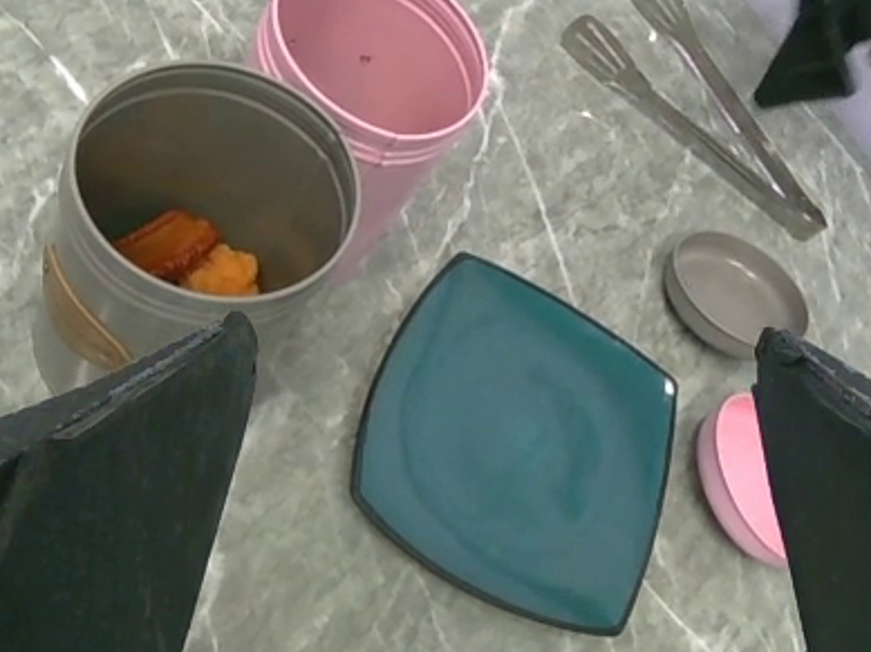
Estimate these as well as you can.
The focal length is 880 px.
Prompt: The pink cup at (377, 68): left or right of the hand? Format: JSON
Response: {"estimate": "left"}

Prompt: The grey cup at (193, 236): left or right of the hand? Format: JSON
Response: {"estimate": "left"}

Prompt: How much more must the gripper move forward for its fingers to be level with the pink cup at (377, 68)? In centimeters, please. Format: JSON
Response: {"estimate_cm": 29.5}

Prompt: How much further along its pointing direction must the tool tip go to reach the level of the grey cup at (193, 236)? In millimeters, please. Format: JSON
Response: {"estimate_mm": 181}

